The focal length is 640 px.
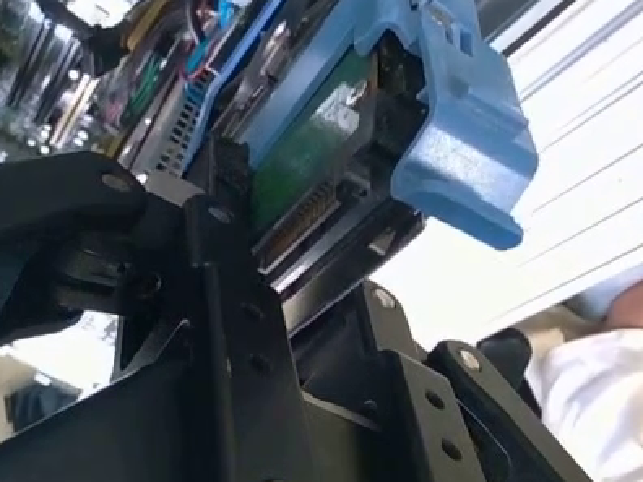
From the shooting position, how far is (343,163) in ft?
0.341

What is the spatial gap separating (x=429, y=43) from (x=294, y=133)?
0.129 ft

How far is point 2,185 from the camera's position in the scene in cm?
8.6

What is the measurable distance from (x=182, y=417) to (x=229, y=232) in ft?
0.129

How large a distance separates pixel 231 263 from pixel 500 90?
5.0 centimetres

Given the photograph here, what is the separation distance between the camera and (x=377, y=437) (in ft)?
0.305

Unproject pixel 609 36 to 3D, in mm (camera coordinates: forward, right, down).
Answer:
(384, 164, -118)

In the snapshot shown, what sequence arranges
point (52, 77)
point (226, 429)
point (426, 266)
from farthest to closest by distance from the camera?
point (426, 266)
point (52, 77)
point (226, 429)

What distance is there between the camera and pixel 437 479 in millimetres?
80

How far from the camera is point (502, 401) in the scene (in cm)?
11.0

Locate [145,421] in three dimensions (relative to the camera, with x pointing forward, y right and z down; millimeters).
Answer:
(73, -20, 21)

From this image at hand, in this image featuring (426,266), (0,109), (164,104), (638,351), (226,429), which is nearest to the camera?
(226,429)

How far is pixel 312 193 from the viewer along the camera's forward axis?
0.111 meters

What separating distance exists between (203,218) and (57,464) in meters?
0.054

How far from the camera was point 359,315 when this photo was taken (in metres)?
0.117

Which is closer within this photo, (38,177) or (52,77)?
(38,177)

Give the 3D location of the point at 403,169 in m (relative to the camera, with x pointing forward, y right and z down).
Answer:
(0.095, 0.012, -0.010)

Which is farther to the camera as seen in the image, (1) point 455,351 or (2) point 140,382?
(1) point 455,351

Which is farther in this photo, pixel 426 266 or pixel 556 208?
pixel 426 266

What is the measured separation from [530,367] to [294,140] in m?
0.693

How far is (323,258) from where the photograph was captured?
0.361 ft

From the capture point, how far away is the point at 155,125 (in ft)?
1.081

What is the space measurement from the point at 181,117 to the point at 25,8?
165mm
